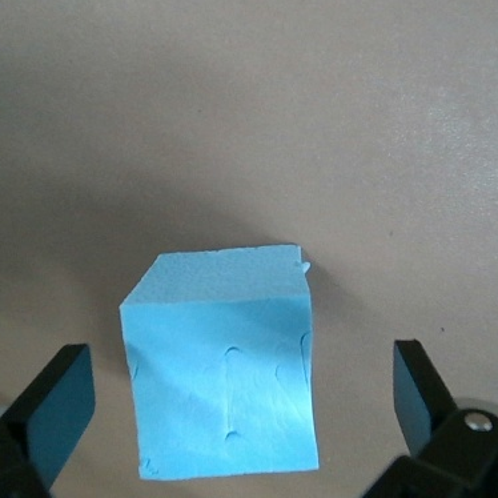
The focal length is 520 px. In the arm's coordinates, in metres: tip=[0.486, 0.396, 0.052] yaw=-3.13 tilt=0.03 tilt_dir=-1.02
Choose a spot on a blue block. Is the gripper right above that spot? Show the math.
Blue block: at (224, 362)
Spot straight below the gripper: (246, 368)
Error right in the image ≈ -0.004 m
Error up in the image ≈ 0.012 m
Image right, in the arm's axes = (cos(yaw), sin(yaw)) = (cos(-3.13), sin(-3.13)) = (-1.000, -0.012)
Image up, in the arm's axes = (-sin(yaw), cos(yaw)) = (0.012, -1.000)
Move = error right · image right + error up · image up = -0.004 · (-1.000, -0.012) + 0.012 · (0.012, -1.000) = (0.004, -0.012) m
Goal = tip + move = (0.486, 0.396) + (0.004, -0.012) = (0.490, 0.384) m
Length of the move = √(0.004² + (-0.012)²) = 0.013 m
Lined up (within 0.02 m)? 0.013 < 0.02, so yes
